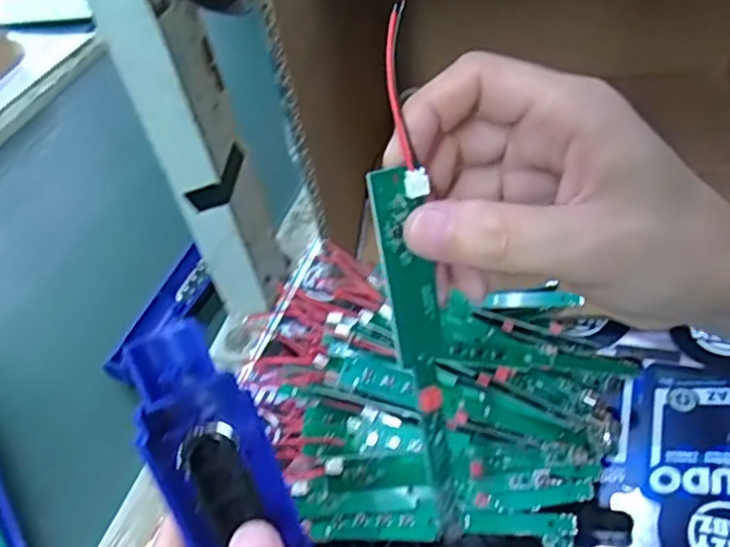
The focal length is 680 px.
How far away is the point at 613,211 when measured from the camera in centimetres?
20.9

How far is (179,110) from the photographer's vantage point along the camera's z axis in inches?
16.03

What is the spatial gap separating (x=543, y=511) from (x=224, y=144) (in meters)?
0.291

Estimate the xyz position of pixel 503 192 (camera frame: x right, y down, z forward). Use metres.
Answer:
(0.053, -0.030, 0.250)

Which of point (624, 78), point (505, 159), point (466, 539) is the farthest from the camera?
point (624, 78)

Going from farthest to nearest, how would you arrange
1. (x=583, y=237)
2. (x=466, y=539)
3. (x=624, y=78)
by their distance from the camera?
(x=624, y=78)
(x=466, y=539)
(x=583, y=237)

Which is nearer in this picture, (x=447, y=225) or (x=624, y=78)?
(x=447, y=225)

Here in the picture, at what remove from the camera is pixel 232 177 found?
17.72 inches

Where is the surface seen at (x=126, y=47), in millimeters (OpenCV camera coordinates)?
(-131, -127, 387)

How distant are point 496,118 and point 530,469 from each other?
0.705 feet

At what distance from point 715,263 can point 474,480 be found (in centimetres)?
19.9

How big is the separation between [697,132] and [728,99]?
0.043 m

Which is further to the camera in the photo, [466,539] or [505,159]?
[466,539]

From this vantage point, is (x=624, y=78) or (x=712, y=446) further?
(x=624, y=78)

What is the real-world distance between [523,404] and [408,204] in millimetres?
194

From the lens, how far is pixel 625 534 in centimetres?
35.3

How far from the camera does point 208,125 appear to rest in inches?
16.58

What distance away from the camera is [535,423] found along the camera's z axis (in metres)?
0.376

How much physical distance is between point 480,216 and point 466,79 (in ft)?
0.147

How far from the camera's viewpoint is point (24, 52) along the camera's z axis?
97.7 centimetres

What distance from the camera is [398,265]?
225 mm

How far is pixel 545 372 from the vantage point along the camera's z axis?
15.32 inches

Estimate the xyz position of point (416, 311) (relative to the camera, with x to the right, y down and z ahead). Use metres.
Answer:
(0.019, 0.013, 0.233)
